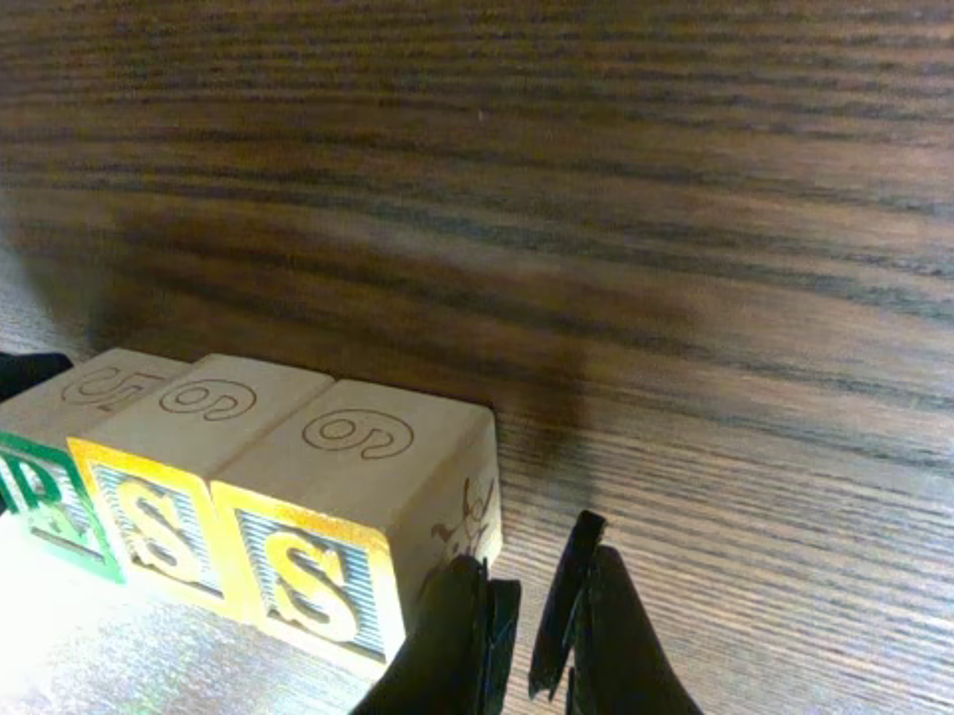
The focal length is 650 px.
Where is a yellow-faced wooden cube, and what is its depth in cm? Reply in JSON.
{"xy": [150, 455], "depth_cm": 9.9}
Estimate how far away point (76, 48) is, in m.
0.109
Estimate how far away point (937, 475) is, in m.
0.080
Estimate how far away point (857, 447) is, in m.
0.083
